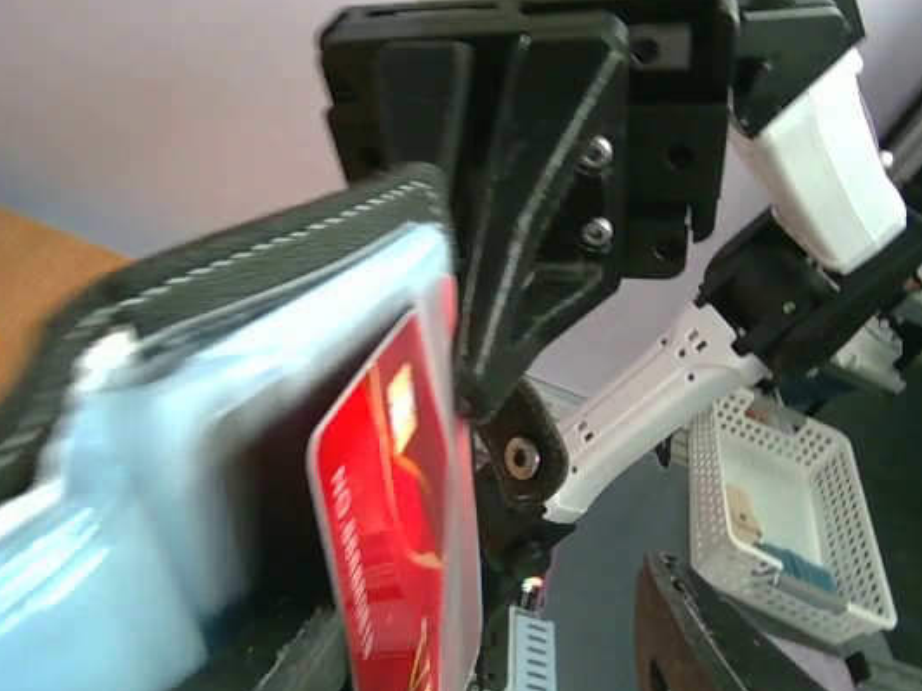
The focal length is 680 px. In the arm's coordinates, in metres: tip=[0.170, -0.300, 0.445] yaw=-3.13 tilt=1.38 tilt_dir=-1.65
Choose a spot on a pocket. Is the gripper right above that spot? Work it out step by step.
Pocket: pixel (392, 546)
Where the gripper would land: (448, 654)
Gap right in the image ≈ -0.018 m
Gap up in the image ≈ -0.003 m
Image right, in the arm's axes = (cos(yaw), sin(yaw)) = (cos(-3.13), sin(-3.13)) = (-1.000, -0.012)
Image up, in the arm's axes = (-sin(yaw), cos(yaw)) = (0.012, -1.000)
Move = gap right * image right + gap up * image up = -0.018 * (-1.000, -0.012) + (-0.003) * (0.012, -1.000) = (0.018, 0.003) m
Target = tip + move = (0.170, -0.300) + (0.018, 0.003) = (0.188, -0.297) m
Distance to move = sqrt(0.018^2 + 0.003^2) = 0.018 m
Lined up (within 0.02 m)? 0.018 < 0.02, so yes
